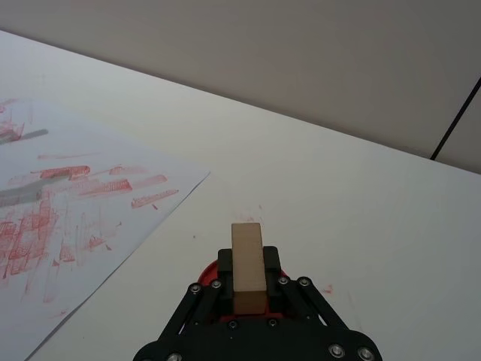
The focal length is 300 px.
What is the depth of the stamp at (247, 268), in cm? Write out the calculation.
True span ~ 1.6 cm
Edges: (232, 269), (263, 268)
Span in pixels = sqrt((263 - 232)**2 + (269 - 268)**2) = 31 px
Distance from the camera = focal length * true span / span in pixels = 300 * 1.6 / 31 = 15.5 cm
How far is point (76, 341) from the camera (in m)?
0.17
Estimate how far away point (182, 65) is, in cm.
43.0
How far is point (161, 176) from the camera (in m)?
0.29
